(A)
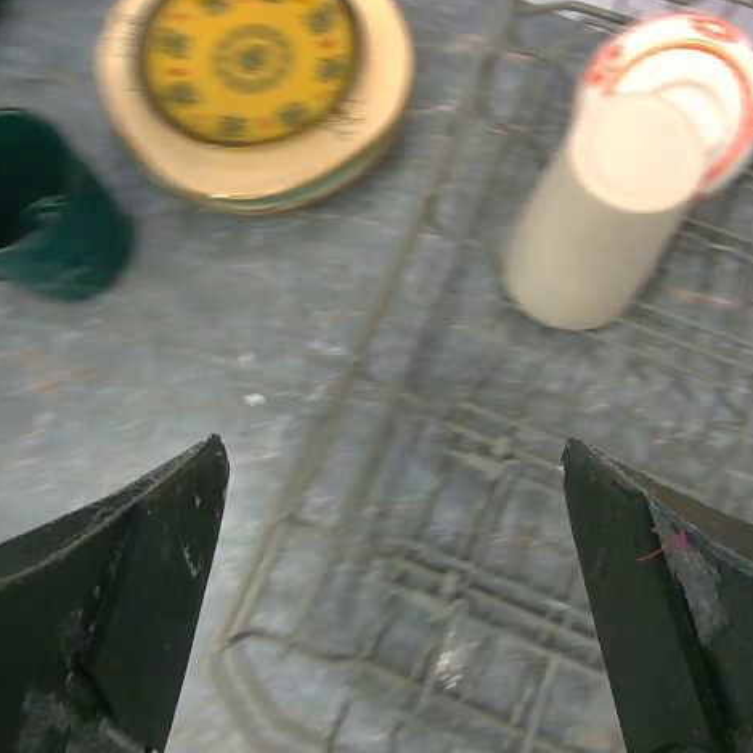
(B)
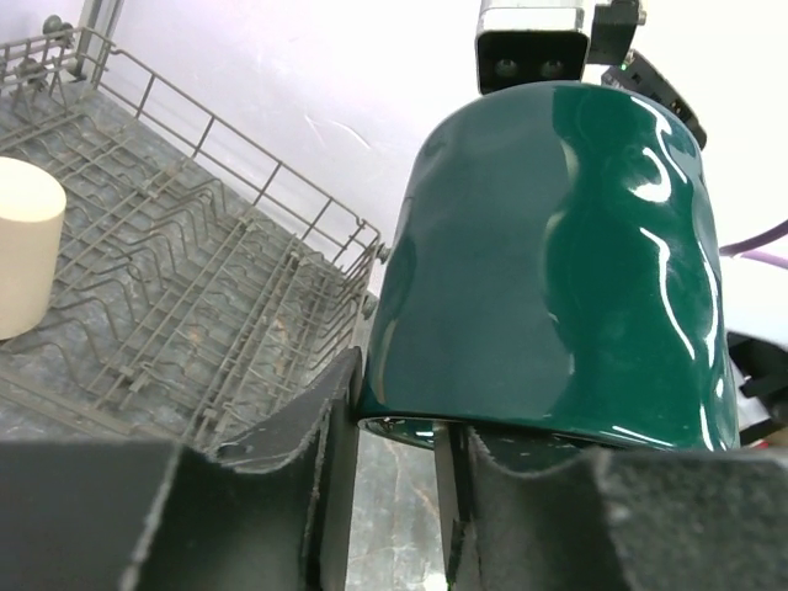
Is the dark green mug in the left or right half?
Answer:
right
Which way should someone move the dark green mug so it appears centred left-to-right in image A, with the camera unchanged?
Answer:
right
